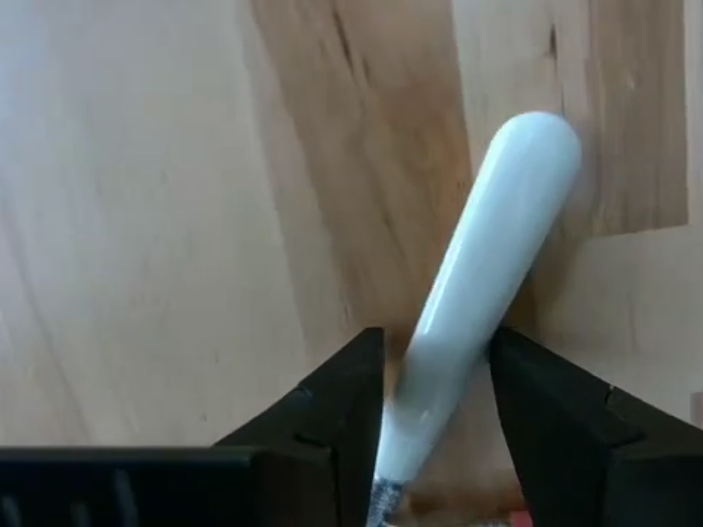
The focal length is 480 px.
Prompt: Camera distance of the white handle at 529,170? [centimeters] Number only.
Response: 9

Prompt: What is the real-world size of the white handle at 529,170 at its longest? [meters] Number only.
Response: 0.08

